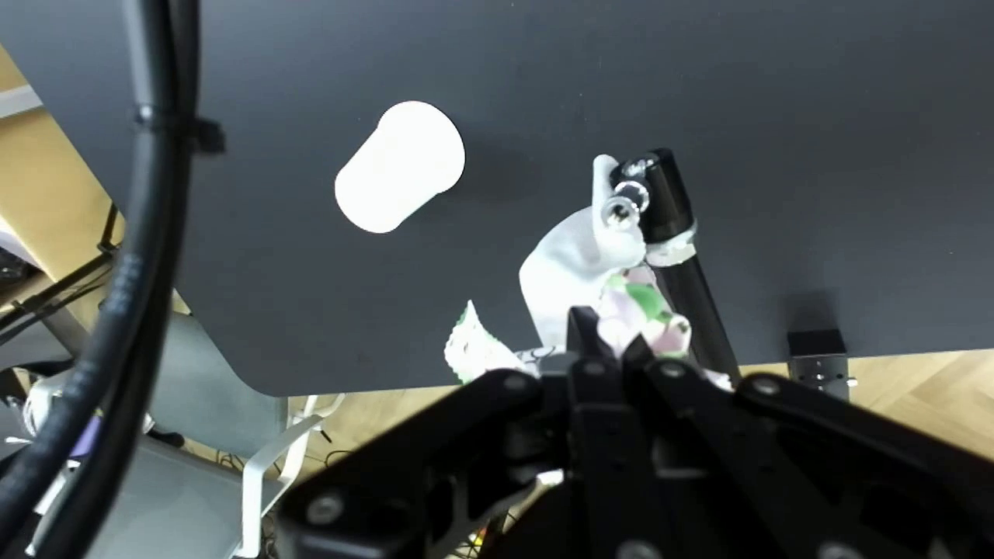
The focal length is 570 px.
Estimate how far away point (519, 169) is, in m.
0.53
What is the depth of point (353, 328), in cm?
70.9
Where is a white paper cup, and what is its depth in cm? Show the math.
Location: (405, 165)
Endpoints: (367, 138), (429, 199)
Size in the image = √((429 − 367)² + (199 − 138)²) = 87 px
Actual size ≈ 7.3 cm
Distance from the camera = focal length × actual size ÷ size in the image = 570 × 7.3 ÷ 87 = 47.8 cm
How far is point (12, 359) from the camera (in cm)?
201.8
